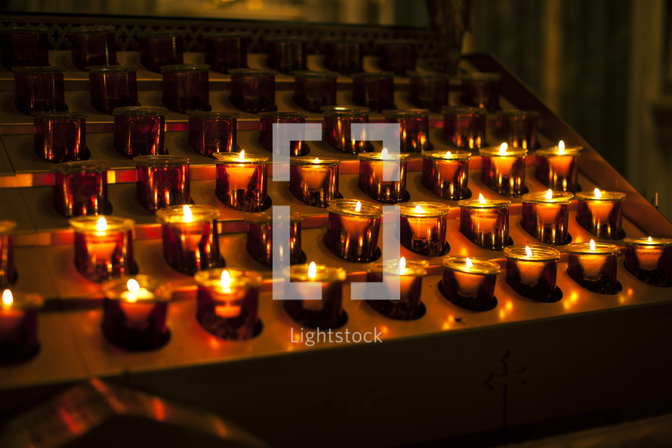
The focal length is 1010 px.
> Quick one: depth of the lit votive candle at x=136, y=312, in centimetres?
~88.1 centimetres
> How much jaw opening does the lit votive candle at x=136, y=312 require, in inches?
~2.2 inches
